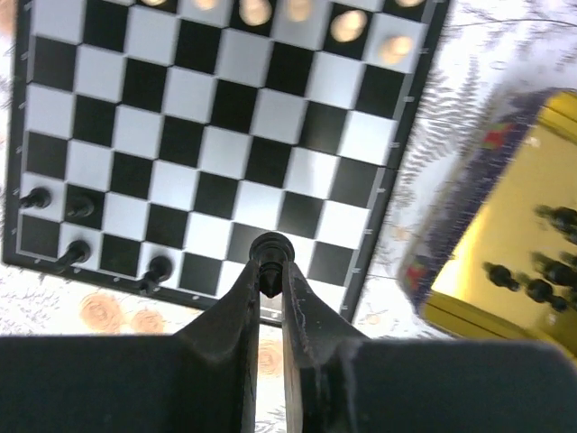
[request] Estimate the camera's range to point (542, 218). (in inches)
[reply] 12.0in or so.
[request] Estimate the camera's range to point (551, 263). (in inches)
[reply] 12.3in or so.
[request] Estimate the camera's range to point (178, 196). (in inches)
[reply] 11.1in or so.
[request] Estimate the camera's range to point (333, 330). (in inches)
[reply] 3.2in or so.
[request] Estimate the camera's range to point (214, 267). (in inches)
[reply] 11.7in or so.
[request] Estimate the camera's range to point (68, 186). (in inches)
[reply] 11.0in or so.
